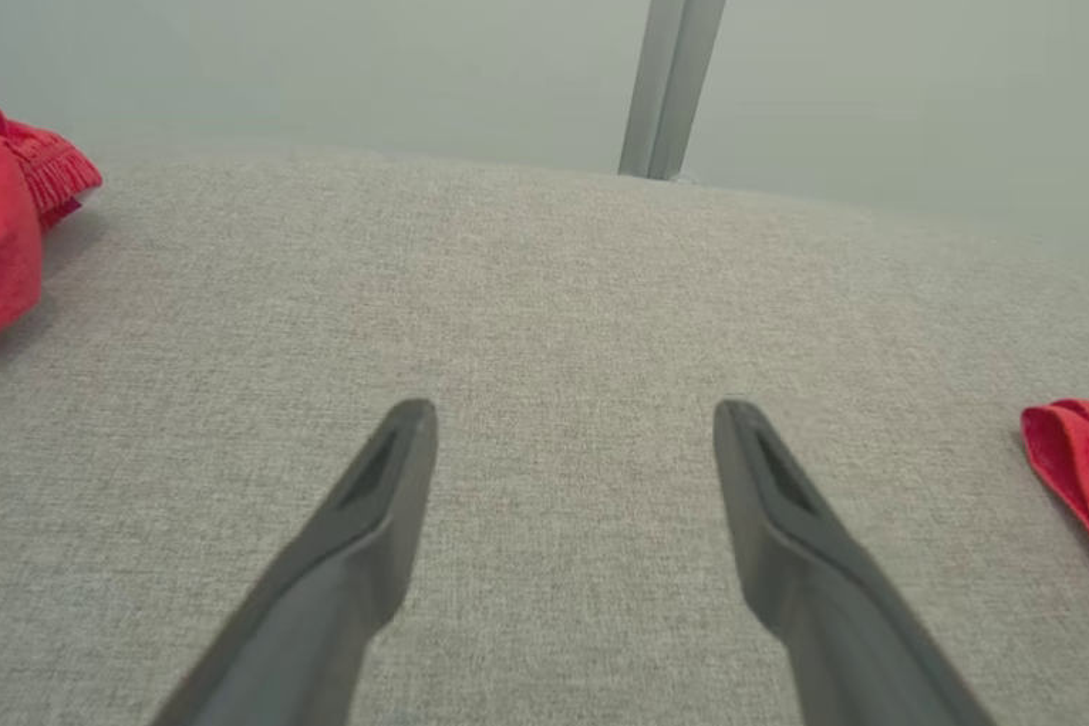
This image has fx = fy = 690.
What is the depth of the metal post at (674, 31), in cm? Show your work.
Physical span ≈ 7.0 cm
Edge pixels: (645, 25), (715, 41)
Apparent span = √((715 - 645)² + (41 - 25)²) = 72 px
Distance from the camera = focal length · physical span / apparent span = 690 · 7.0 / 72 = 67.1 cm
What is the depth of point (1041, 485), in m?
0.226
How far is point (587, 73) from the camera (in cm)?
65.9
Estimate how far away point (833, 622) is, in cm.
6.9
